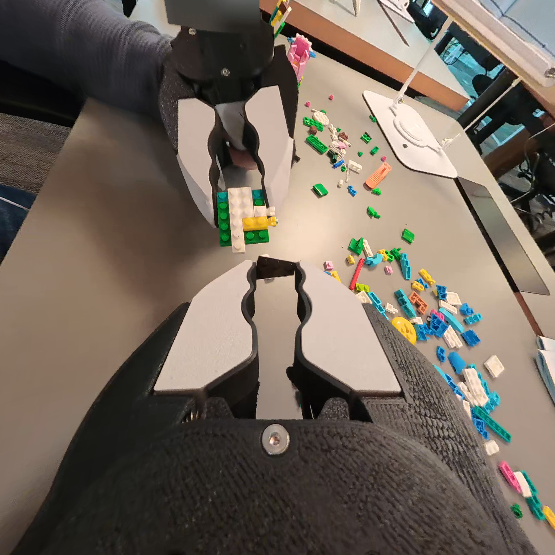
measured depth of the orange brick separator seen at [378, 175]: 353 millimetres
measured depth of the assembly seen at [237, 228]: 150 millimetres
the small black plate seen at [275, 270] vs the spot at pixel [118, 77] farther: the spot at pixel [118, 77]
depth at the spot at pixel [372, 400]: 61 millimetres
the spot at pixel [116, 5] camera range: 769 millimetres
Euclidean distance the orange brick separator seen at [378, 175] to the spot at pixel [116, 5]: 1092 millimetres
sensor-to-spot at pixel [223, 65] distance: 162 millimetres
